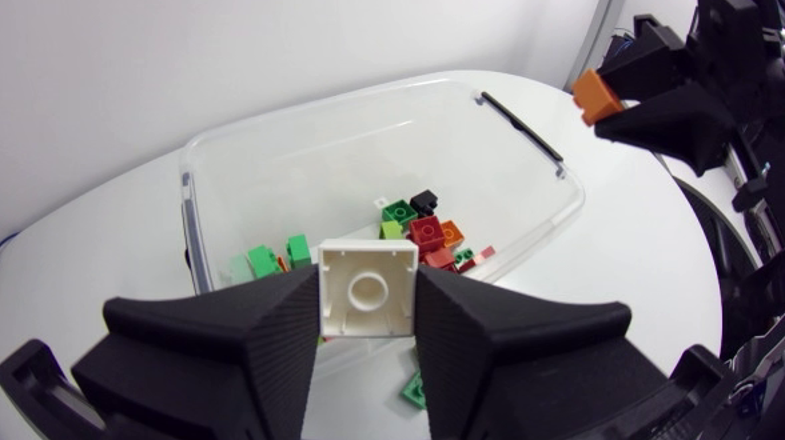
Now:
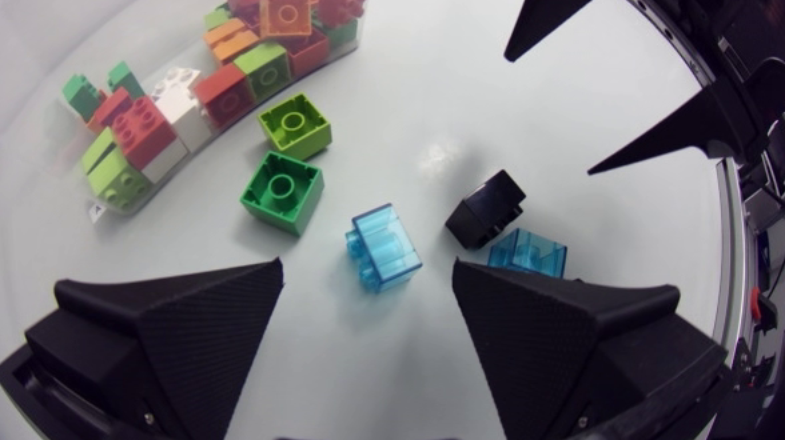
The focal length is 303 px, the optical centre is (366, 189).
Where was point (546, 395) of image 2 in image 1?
on the gripper
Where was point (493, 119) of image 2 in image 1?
hidden
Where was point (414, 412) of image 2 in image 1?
out of view
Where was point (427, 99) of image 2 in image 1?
hidden
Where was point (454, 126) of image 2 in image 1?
hidden
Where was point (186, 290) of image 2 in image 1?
on the gripper
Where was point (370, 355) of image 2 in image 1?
out of view
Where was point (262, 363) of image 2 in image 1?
out of view
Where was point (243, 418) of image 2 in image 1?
out of view
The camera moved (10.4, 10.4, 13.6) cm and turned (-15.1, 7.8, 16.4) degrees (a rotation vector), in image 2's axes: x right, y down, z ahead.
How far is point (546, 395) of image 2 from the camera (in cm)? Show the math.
Match in image 1: it moves with the camera, so can't triangulate
Depth by eye ≈ 4.4 cm
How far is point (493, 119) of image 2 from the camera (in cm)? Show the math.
Match in image 1: hidden, so can't triangulate
Depth by eye ≈ 19.9 cm
